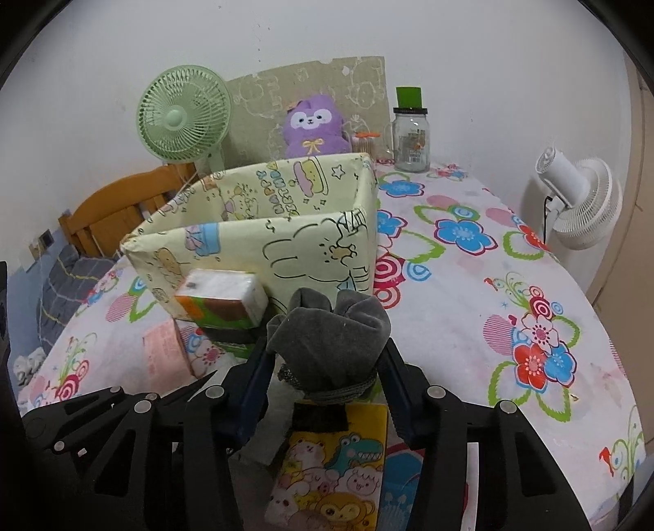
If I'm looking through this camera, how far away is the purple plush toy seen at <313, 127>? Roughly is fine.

46 cm

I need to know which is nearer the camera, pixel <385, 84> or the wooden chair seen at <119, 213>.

Pixel <385, 84>

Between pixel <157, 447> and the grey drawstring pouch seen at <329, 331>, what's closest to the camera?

Pixel <157, 447>

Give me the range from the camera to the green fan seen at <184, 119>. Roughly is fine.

34 cm

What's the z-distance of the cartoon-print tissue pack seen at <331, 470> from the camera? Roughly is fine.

9 cm

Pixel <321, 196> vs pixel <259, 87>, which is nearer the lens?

Pixel <321, 196>

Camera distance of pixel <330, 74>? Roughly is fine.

45 cm

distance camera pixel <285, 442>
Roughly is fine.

11 cm

